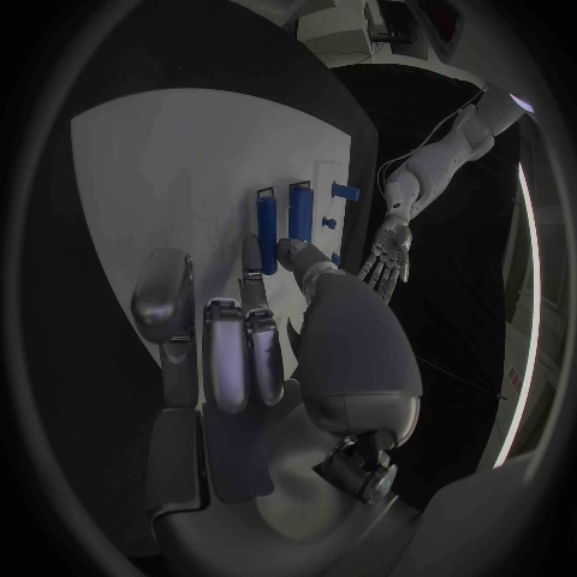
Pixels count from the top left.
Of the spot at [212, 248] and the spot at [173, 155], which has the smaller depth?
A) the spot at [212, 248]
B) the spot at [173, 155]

B

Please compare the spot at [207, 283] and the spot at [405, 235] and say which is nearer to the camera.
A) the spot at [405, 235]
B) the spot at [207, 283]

B

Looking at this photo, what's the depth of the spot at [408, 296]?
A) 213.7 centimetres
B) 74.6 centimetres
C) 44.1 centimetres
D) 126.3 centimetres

B

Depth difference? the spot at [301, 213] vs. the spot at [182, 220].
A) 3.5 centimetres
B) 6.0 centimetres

B

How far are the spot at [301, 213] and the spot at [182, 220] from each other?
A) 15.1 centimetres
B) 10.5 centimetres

B

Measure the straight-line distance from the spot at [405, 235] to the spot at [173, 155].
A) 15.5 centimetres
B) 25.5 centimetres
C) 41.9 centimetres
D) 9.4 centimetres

C

